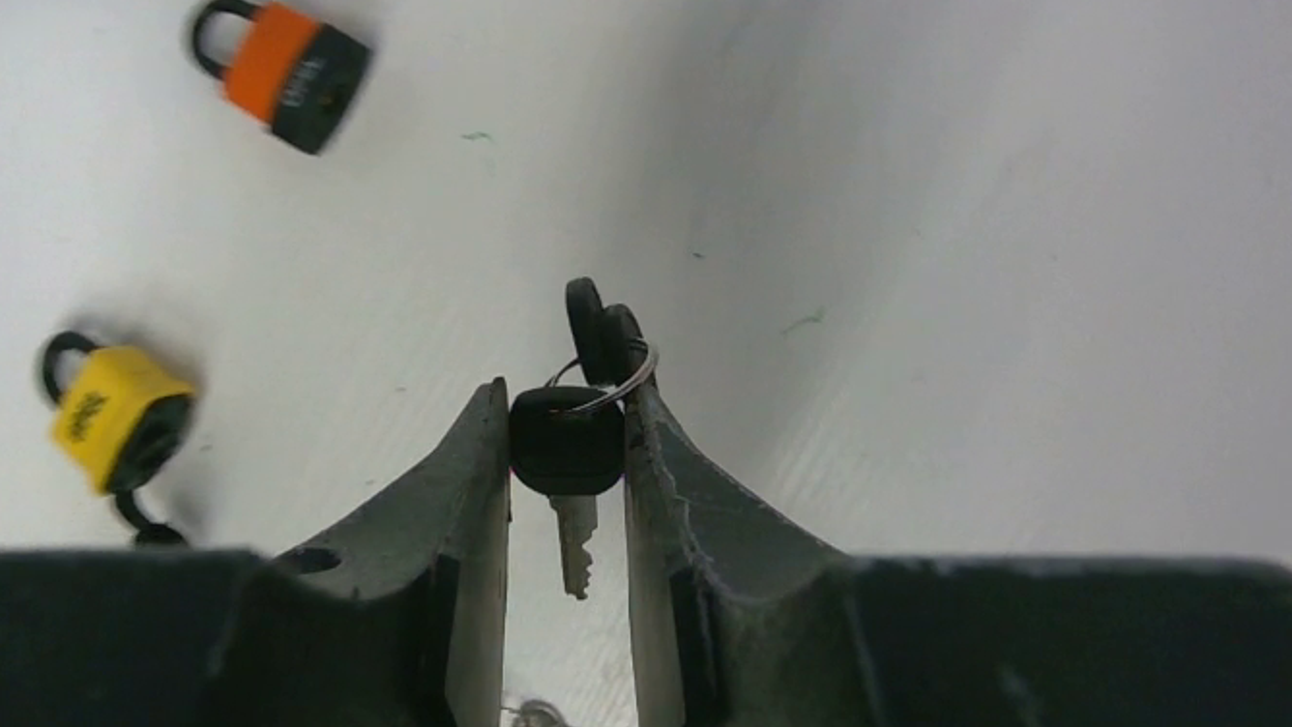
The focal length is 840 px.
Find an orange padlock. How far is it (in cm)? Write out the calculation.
Position in the image: (294, 72)
Edge pixels: (244, 109), (299, 13)
Size in pixels = √((299 − 244)² + (109 − 13)²) = 111 px
Actual size ≈ 4.0 cm
Distance from the camera = focal length × actual size / size in pixels = 840 × 4.0 / 111 = 30.3 cm
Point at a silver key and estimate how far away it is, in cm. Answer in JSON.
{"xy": [573, 507], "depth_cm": 15.7}
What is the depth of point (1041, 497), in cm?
28.0
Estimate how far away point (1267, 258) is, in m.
0.269
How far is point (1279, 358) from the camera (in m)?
0.268
